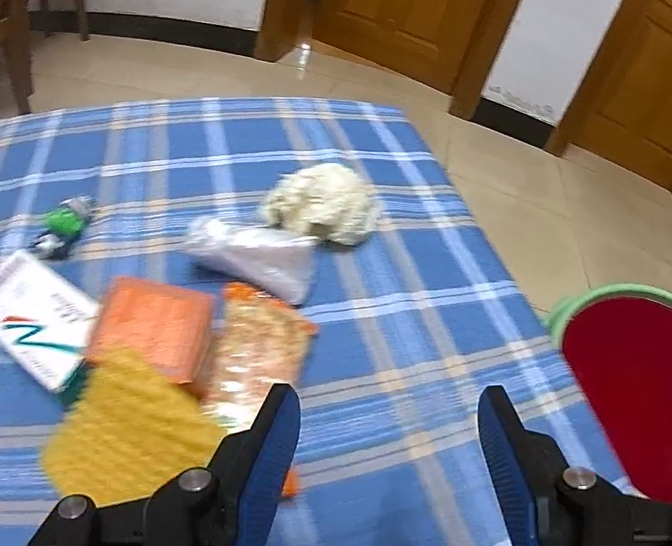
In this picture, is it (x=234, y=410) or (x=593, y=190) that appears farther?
(x=593, y=190)

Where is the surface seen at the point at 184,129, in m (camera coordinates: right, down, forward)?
(-0.128, -0.118, 0.340)

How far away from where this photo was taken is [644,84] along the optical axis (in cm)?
152.4

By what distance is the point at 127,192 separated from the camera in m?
0.280

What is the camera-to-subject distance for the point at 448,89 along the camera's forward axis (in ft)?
6.072

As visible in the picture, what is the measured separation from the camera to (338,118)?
0.393 m

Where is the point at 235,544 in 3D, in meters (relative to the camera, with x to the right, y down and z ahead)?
(-0.019, 0.046, 0.065)

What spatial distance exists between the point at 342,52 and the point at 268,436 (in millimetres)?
2206

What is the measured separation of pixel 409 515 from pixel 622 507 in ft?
0.439

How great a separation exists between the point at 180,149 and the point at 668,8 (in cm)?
206.3

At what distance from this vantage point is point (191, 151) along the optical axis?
32.2 centimetres

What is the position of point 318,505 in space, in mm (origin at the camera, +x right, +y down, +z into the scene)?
(-10, 99, 171)

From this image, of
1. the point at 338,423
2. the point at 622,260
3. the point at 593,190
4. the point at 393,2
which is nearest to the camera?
the point at 338,423

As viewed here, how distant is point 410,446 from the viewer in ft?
0.642

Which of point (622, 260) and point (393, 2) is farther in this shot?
point (393, 2)

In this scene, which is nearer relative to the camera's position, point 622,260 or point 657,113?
point 622,260

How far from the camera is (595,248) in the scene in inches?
51.63

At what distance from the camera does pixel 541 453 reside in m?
0.080

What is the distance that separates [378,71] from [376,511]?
2.016m

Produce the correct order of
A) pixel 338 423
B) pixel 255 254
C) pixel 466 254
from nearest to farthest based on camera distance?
pixel 338 423, pixel 255 254, pixel 466 254

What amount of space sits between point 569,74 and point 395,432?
177.5 cm

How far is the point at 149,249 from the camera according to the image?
9.86 inches

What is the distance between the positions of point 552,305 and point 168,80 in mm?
1574
